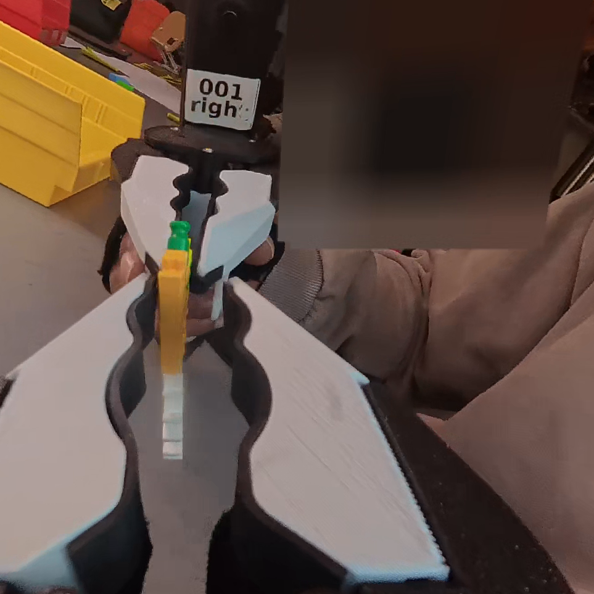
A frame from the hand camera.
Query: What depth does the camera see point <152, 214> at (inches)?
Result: 7.1 inches
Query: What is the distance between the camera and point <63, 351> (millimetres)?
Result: 95 millimetres
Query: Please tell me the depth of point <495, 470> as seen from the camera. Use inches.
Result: 12.3 inches
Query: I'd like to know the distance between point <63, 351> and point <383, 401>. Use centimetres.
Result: 6.4 centimetres
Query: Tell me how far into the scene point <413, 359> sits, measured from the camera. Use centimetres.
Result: 46.8 centimetres
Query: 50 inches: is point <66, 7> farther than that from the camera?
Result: no
